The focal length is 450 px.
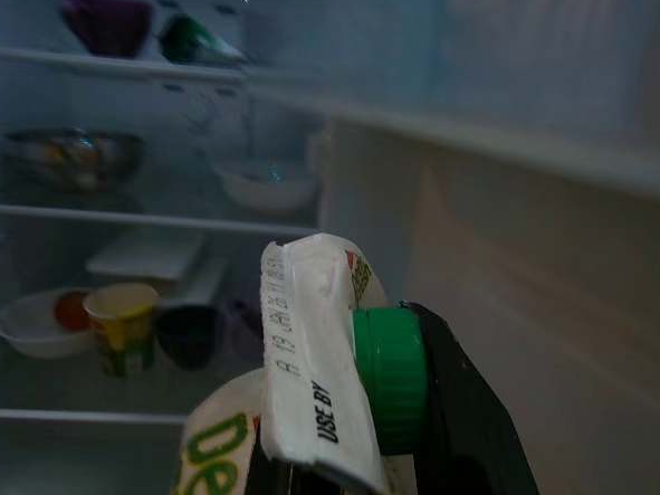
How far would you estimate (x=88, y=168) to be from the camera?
0.669m

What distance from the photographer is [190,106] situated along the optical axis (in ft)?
2.564

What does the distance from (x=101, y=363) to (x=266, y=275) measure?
68.9 centimetres

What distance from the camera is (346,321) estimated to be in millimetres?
80

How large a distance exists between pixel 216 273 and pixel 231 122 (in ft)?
0.876

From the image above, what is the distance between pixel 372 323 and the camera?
0.079 meters

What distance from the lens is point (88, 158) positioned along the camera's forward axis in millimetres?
668

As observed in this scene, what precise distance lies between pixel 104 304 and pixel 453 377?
683 mm

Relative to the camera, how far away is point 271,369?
63mm

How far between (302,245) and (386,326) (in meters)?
0.030

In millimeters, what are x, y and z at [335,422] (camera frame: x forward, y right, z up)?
(61, 1, -24)

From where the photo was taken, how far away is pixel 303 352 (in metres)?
0.067

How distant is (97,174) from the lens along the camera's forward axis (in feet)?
2.229

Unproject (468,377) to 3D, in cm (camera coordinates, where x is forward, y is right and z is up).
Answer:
(7.4, 2.2, -2.1)

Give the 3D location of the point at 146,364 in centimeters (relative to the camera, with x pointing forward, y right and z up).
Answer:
(67.6, -27.3, -17.4)

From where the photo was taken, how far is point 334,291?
8.5 cm
